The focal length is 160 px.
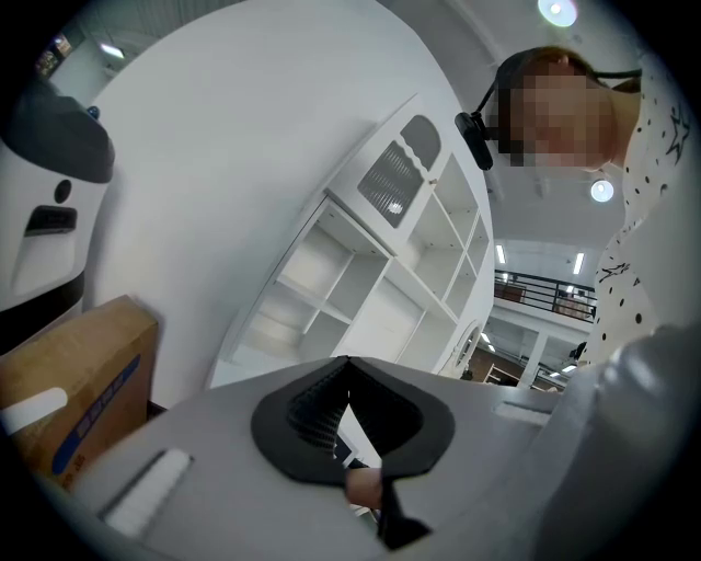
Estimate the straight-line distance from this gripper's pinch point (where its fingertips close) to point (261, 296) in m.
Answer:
0.323

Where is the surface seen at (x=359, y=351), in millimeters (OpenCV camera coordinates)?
(51, 406, 841)

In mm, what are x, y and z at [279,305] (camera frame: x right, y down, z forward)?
(-269, 112, 596)

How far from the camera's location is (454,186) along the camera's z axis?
2.493 ft

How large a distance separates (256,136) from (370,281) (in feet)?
2.219

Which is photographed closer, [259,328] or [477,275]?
[259,328]

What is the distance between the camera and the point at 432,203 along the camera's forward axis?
23.95 inches

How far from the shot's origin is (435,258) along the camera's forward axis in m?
0.852

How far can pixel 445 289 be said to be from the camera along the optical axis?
722 millimetres

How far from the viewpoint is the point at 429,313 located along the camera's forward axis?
1016 millimetres

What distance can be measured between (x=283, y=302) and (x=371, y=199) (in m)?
0.477

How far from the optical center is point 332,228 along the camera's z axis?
1.807 ft

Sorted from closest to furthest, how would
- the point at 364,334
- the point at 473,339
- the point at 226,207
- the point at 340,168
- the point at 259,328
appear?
the point at 340,168
the point at 226,207
the point at 259,328
the point at 364,334
the point at 473,339

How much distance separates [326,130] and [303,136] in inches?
4.29

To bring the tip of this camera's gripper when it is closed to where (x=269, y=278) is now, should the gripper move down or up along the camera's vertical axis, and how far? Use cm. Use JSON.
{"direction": "up", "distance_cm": 4.7}

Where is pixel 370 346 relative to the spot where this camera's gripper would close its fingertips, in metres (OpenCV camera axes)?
(0.107, 0.343, 0.765)

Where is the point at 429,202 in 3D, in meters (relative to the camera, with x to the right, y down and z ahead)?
(0.330, -0.307, 0.612)

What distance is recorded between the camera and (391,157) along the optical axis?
435 millimetres

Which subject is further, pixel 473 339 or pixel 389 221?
pixel 473 339

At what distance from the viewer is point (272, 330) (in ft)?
1.928

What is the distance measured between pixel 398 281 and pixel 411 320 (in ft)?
1.285

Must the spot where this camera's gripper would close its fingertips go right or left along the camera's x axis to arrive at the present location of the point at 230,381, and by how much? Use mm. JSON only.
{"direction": "left", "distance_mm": 275}

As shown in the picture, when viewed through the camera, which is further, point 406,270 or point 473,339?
point 473,339

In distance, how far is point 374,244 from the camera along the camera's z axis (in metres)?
0.477

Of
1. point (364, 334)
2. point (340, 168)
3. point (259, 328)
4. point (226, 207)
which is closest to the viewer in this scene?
point (340, 168)

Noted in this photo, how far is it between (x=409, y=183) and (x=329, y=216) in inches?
11.26

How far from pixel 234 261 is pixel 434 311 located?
1.022 m
